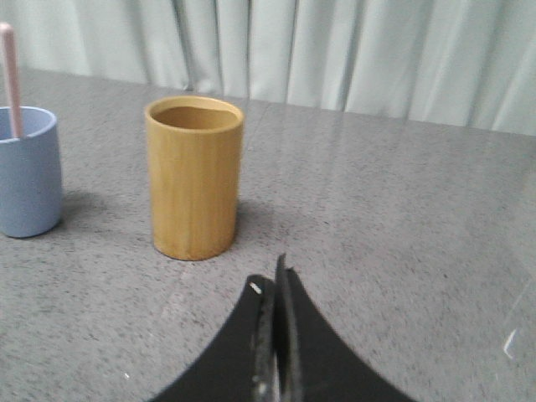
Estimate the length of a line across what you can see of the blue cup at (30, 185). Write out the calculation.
Physical size ≈ 11.9 cm
Opposite edges: (30, 107), (30, 235)
Size in pixels = 235 − 107 = 128 px
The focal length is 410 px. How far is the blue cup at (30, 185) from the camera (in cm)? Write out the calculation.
Distance from the camera = focal length × physical size / size in pixels = 410 × 11.9 / 128 = 38.1 cm
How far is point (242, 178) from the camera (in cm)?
51.6
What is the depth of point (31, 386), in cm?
26.5
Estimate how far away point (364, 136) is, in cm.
65.5
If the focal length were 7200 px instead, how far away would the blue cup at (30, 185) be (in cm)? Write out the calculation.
Distance from the camera = focal length × physical size / size in pixels = 7200 × 11.9 / 128 = 669.4 cm
